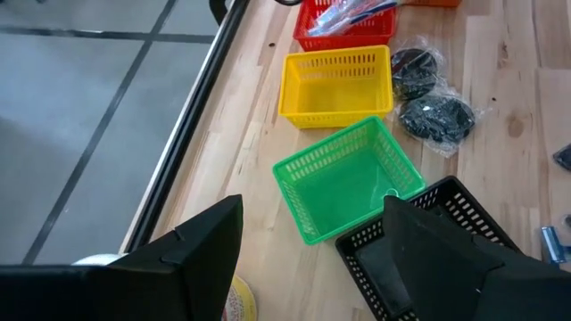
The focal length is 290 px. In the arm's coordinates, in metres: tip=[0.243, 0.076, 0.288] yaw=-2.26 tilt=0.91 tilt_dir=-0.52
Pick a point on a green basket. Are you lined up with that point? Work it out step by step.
Green basket: pixel (337, 177)
Where the gripper would land, going straight down: (346, 299)
Error right in the image: about 0.004 m
Error up in the image: about 0.152 m
Image right, in the arm's axes = (cos(yaw), sin(yaw)) = (cos(-2.26), sin(-2.26)) = (-0.636, -0.772)
Image up, in the arm's axes = (-sin(yaw), cos(yaw)) = (0.772, -0.636)
Move = error right * image right + error up * image up = 0.004 * (-0.636, -0.772) + 0.152 * (0.772, -0.636) = (0.115, -0.100) m
New position = tip + move = (0.243, 0.076) + (0.115, -0.100) = (0.358, -0.024) m
Length of the move = sqrt(0.115^2 + (-0.100)^2) = 0.152 m
Lined up (within 0.02 m)? 0.152 >= 0.02, so no
